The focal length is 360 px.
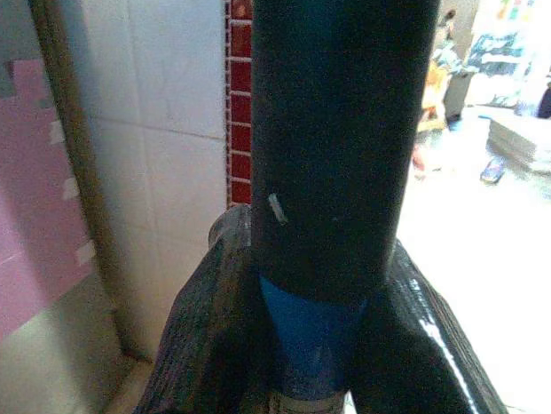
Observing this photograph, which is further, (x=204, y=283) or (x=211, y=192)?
(x=211, y=192)

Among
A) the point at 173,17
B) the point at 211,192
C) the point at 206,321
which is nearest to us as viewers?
the point at 206,321

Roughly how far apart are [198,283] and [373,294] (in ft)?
0.10

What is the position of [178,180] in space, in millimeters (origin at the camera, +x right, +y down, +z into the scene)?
(-171, -46, 637)

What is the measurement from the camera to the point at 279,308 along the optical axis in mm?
62

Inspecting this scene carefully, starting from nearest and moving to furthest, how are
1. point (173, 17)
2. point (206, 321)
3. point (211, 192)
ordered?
point (206, 321) → point (173, 17) → point (211, 192)

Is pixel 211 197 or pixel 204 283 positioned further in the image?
pixel 211 197

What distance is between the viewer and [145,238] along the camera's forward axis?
0.75 metres

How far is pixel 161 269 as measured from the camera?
77.3cm

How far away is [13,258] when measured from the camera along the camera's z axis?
0.55m

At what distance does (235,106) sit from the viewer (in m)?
0.53

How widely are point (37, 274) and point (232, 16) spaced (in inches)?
19.94

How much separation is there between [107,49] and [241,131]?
0.847ft

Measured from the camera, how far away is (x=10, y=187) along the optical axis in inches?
20.65

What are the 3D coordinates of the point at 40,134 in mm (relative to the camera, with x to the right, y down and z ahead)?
(-362, -112, 553)

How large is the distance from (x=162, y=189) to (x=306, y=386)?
0.64 m

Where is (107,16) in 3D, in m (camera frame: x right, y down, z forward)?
(-0.256, -0.291, 0.547)

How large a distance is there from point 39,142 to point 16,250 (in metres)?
0.17

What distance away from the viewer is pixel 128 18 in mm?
534

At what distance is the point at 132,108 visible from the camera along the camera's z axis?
607 mm

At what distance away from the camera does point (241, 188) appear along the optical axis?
592mm

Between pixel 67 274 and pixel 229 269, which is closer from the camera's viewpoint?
pixel 229 269

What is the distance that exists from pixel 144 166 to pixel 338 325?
2.136 ft
